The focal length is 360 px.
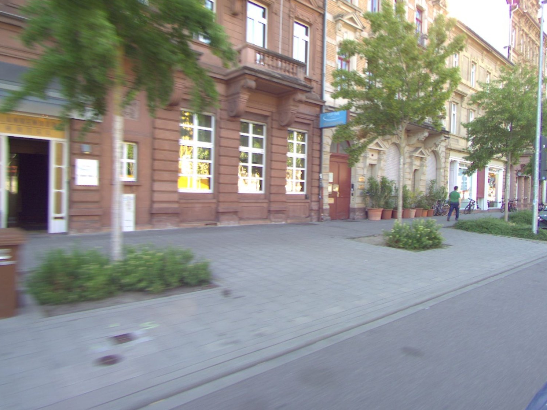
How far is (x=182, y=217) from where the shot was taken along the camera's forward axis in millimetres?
11590

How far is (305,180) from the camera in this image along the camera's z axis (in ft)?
51.0

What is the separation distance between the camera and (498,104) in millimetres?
16384

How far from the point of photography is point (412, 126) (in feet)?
65.3

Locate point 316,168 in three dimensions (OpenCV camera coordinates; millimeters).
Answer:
(1831, -1479, 15450)

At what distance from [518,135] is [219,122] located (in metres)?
13.9

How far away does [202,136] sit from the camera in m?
12.7

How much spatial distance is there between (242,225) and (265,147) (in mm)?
3333

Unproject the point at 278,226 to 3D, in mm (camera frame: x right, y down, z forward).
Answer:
(171, 709, 12435)

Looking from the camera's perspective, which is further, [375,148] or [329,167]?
[375,148]

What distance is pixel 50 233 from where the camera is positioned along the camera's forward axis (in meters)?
9.25

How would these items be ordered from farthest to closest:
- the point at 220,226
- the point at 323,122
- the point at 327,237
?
1. the point at 323,122
2. the point at 220,226
3. the point at 327,237

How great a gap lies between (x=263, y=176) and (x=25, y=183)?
10877 millimetres

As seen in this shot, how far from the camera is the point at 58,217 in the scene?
9521 mm

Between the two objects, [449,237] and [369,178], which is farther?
[369,178]

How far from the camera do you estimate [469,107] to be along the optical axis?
25735 millimetres

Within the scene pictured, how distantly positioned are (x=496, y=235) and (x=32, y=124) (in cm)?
1503

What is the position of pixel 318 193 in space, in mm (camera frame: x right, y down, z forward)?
(1914, -477, 15627)

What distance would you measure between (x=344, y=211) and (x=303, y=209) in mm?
3064

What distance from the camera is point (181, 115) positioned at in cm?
1217

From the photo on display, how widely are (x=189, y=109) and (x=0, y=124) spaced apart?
5.60 m

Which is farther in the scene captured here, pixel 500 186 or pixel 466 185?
pixel 500 186

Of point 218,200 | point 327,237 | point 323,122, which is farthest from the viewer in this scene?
point 323,122
